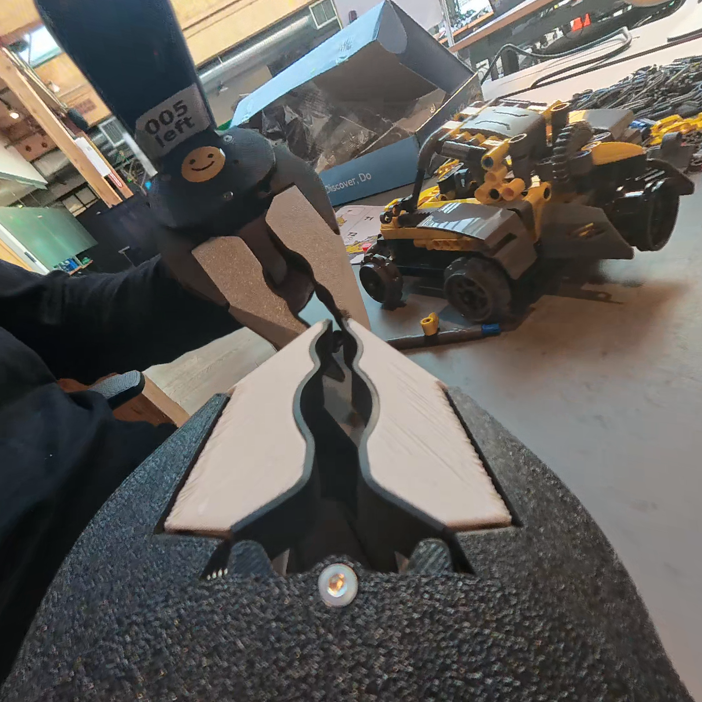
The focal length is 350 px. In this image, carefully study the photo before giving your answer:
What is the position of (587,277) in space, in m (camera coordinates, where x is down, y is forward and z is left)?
(-0.040, 0.197, -0.127)

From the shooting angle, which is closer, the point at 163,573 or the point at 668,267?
the point at 163,573

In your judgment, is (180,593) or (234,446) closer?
(180,593)

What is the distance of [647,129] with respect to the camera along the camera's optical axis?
0.282 m

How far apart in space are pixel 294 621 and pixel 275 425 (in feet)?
0.140

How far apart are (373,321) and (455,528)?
205 millimetres

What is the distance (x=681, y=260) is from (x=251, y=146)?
8.90 inches

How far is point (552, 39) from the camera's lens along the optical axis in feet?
7.639

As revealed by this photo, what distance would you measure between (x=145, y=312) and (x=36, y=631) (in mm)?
313

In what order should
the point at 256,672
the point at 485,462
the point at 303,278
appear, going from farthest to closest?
the point at 303,278 > the point at 485,462 > the point at 256,672

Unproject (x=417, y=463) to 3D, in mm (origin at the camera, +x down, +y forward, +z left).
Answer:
(24, 76, -14)

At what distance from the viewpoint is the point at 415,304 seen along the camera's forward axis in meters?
0.253

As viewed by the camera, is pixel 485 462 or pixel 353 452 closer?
pixel 485 462

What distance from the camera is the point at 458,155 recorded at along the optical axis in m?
0.185

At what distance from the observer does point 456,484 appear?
0.072 m

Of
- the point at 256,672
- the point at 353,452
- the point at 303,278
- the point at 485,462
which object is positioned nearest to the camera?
the point at 256,672

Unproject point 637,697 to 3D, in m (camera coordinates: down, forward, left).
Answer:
(0.041, 0.042, -0.034)

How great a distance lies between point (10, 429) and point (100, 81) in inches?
8.45

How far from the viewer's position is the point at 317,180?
188mm

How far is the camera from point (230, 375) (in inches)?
72.31

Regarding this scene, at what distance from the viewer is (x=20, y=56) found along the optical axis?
4335 millimetres

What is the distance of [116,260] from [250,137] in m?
5.265

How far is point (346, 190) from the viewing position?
0.550m
